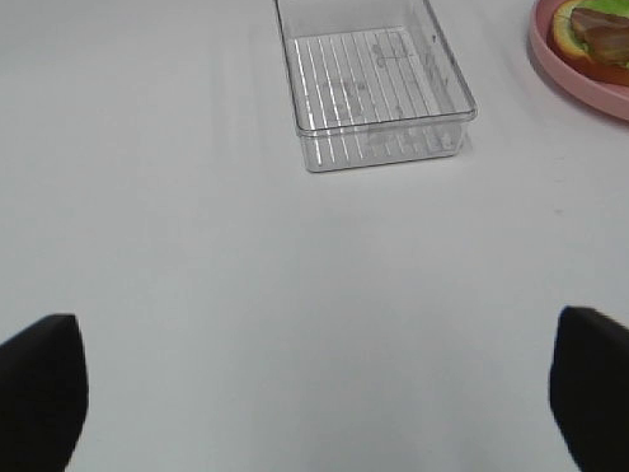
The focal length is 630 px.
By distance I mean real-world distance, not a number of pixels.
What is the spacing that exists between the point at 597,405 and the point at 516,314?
310 mm

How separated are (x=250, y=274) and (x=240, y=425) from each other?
0.333 feet

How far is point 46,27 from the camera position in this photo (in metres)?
0.60

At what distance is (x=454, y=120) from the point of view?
1.490 feet

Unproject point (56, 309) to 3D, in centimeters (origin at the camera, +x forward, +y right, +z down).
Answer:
(41.4, -16.7, 4.7)

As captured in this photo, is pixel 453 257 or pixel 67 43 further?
pixel 67 43

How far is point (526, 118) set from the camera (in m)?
0.51

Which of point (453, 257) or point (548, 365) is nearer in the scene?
point (548, 365)

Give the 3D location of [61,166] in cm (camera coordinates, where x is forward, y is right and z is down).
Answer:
(49.0, -19.7, -5.5)

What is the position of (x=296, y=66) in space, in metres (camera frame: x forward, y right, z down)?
(0.557, -0.016, -0.153)

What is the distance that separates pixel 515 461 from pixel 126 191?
0.32 m

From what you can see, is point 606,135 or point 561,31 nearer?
point 606,135

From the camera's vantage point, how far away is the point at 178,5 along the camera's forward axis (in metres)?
0.62

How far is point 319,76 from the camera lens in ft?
1.80

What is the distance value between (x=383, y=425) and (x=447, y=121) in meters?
0.22

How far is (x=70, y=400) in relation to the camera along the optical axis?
116 mm

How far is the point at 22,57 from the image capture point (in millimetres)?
571

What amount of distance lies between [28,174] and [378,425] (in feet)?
1.05

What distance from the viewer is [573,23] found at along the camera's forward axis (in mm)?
535

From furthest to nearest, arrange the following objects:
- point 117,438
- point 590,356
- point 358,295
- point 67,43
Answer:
point 67,43 → point 358,295 → point 117,438 → point 590,356

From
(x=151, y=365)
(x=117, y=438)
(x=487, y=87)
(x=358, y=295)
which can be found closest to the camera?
(x=117, y=438)

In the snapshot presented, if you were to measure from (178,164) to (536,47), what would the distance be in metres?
0.32

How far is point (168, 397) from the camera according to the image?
377mm
